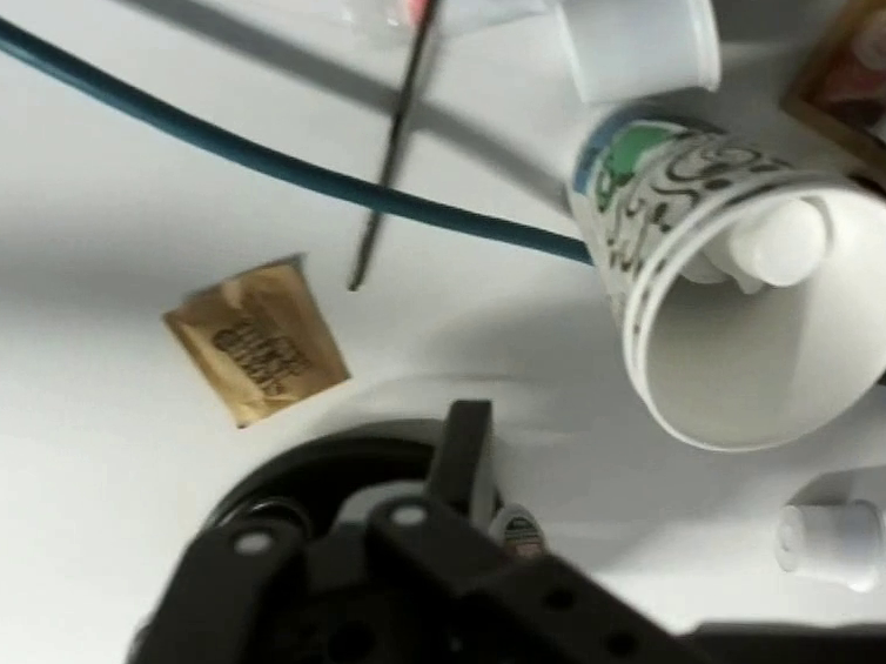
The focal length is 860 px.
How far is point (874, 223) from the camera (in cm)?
24.5
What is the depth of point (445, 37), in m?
0.294
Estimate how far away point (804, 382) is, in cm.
27.4
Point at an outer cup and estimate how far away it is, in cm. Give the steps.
Location: (832, 536)
Opposite edges: (821, 579), (843, 504)
Span in the image = sqrt((843 - 821)^2 + (579 - 504)^2) = 78 px
Physical span: about 4.3 cm
Distance = focal length * physical span / span in the image = 860 * 4.3 / 78 = 47.4 cm
